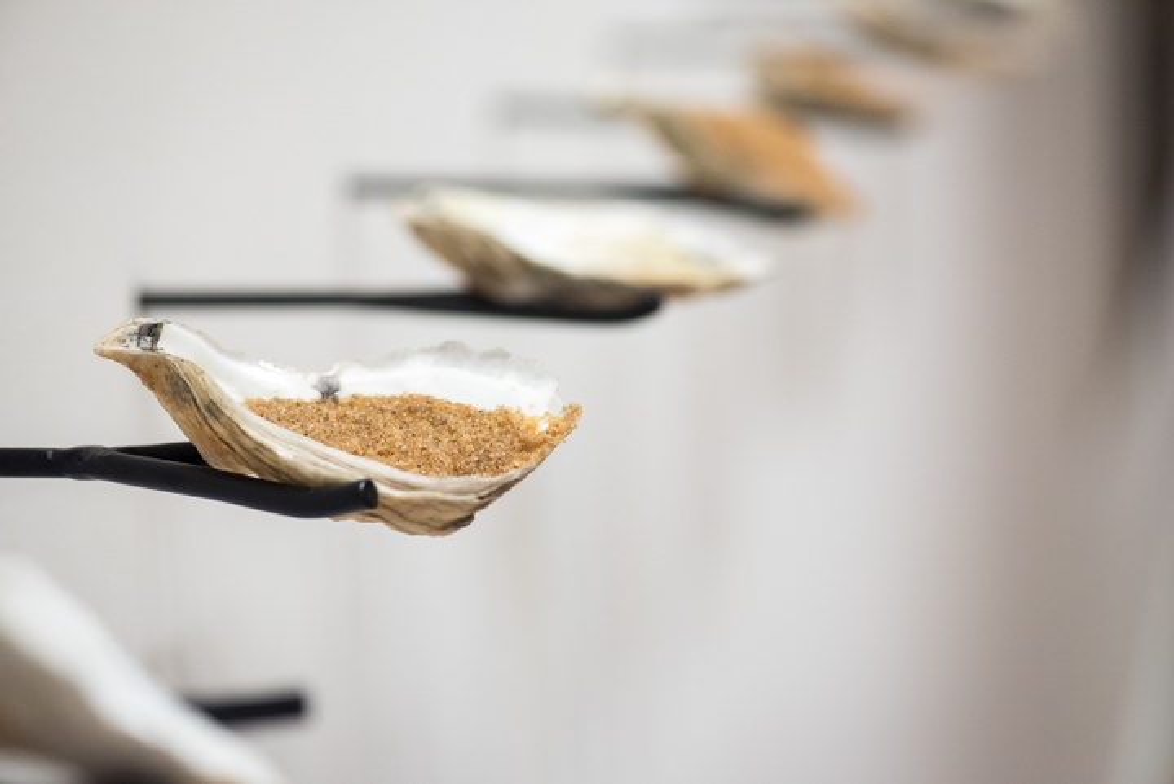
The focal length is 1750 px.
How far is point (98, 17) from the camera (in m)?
0.504
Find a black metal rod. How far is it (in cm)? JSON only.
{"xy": [393, 300], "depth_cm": 47.6}
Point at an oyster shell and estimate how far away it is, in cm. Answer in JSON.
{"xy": [310, 462], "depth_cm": 32.6}
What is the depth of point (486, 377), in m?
0.350
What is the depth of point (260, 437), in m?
0.326
